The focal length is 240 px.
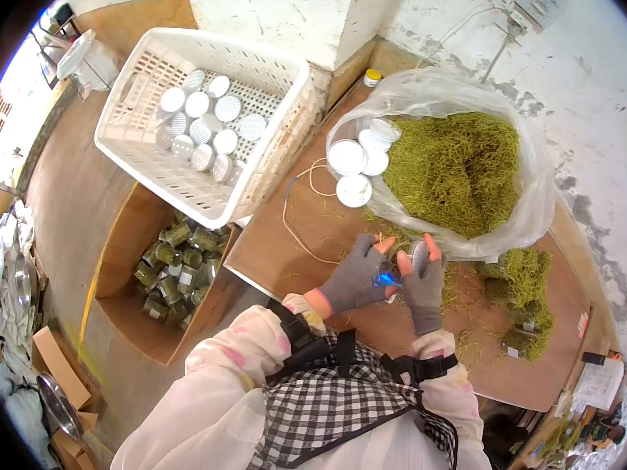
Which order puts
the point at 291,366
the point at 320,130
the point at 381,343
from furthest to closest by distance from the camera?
the point at 320,130 > the point at 381,343 > the point at 291,366

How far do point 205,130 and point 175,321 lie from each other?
88.0 centimetres

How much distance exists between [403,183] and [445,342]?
0.417 m

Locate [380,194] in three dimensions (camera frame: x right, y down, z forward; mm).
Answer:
(162, -101, 569)

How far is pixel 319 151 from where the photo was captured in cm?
58.4

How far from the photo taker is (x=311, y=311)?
34.8 cm

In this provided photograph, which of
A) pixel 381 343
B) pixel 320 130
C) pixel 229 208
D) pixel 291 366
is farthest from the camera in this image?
pixel 320 130

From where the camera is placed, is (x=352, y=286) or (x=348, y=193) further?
(x=348, y=193)

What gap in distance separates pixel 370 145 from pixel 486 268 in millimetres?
469

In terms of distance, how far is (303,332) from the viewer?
1.159 feet

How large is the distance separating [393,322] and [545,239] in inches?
32.83

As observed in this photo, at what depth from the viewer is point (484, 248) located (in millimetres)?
505

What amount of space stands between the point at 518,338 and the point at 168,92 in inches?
54.47

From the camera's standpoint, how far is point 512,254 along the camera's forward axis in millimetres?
465

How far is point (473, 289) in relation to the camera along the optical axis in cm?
58.5

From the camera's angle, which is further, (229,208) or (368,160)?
(368,160)

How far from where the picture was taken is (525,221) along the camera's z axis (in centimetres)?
49.5

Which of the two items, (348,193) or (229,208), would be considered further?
(348,193)

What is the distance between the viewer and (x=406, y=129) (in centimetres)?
57.2

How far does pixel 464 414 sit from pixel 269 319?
0.337 metres

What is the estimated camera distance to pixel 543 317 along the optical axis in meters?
0.451

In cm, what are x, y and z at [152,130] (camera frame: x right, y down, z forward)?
(-58.5, -37.4, 66.2)

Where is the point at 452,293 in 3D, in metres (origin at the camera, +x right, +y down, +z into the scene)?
(0.383, 0.162, 0.575)
